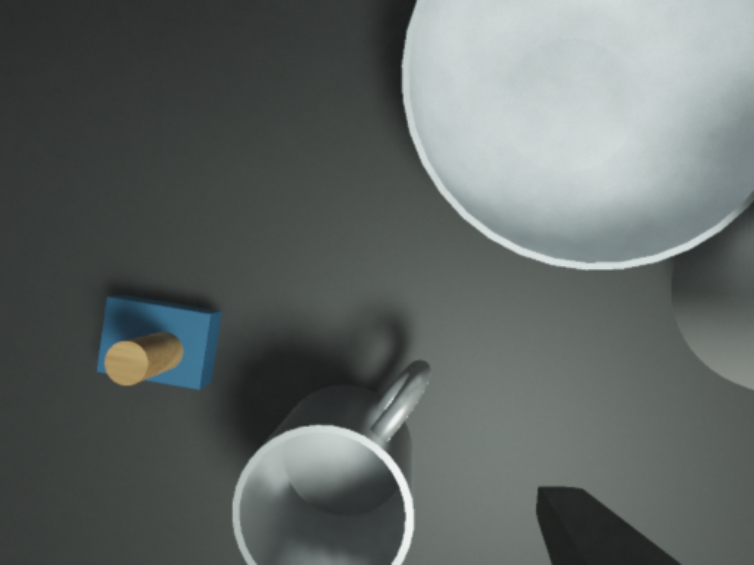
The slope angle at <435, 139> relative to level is 56 deg.
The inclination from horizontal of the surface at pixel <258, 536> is 90 deg.
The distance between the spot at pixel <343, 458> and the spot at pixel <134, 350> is 5.1 inches.
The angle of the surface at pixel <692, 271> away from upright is 1 deg.
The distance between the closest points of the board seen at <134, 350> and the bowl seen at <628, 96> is 5.6 inches.
